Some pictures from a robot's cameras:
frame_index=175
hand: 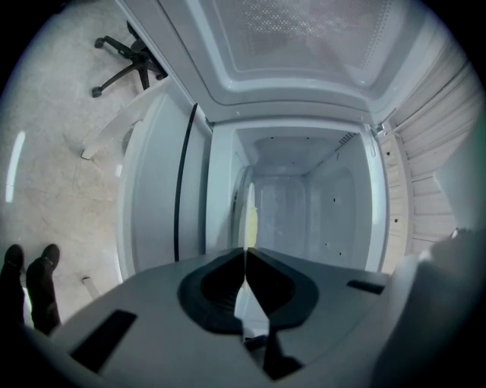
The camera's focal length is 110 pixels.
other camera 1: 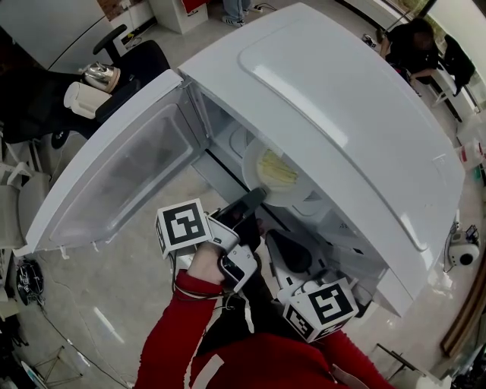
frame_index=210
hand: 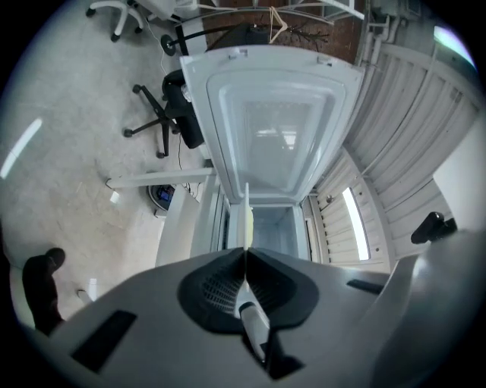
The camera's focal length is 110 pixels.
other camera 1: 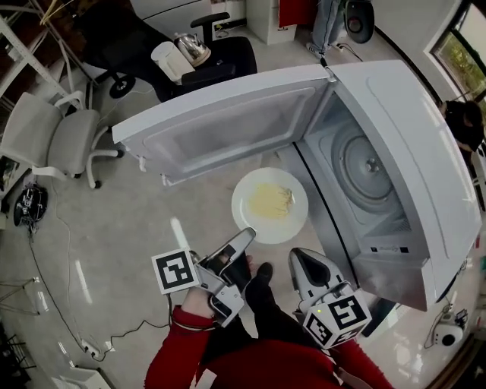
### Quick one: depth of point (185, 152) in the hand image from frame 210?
48.4 in

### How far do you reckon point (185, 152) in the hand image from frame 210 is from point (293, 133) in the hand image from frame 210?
54.0 in

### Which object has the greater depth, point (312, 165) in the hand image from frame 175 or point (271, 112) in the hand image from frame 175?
point (312, 165) in the hand image from frame 175

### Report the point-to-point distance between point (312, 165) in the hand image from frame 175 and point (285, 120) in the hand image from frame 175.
6.5 in

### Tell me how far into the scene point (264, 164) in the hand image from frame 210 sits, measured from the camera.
9.4 in

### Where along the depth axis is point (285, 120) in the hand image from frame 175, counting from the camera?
4.7 in

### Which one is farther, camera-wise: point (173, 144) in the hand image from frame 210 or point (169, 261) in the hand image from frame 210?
point (173, 144) in the hand image from frame 210

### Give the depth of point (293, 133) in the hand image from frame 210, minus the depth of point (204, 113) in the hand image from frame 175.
2.5 in

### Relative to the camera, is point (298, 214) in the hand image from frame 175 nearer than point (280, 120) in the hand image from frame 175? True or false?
false

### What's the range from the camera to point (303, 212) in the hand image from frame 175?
13.0 in

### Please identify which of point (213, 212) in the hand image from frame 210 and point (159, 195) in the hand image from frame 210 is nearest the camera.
point (213, 212) in the hand image from frame 210

